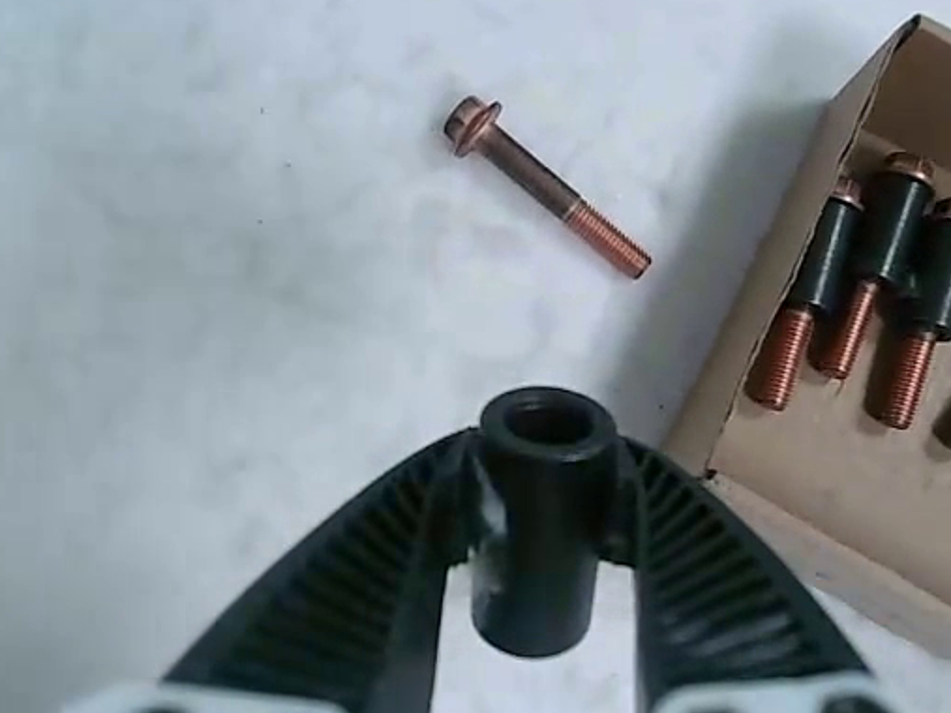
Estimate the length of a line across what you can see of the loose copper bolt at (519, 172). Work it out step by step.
Actual size ≈ 6.9 cm
Edges: (455, 107), (617, 271)
Apparent size = sqrt((617 - 455)^2 + (271 - 107)^2) = 231 px
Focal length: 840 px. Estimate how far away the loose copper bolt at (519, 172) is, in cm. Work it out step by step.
Distance = focal length * actual size / apparent size = 840 * 6.9 / 231 = 25.1 cm
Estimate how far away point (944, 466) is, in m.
0.264
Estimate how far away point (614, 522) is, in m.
0.121
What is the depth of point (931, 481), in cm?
26.2
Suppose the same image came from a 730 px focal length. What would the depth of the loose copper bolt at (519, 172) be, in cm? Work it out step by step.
Distance = focal length * actual size / apparent size = 730 * 6.9 / 231 = 21.8 cm
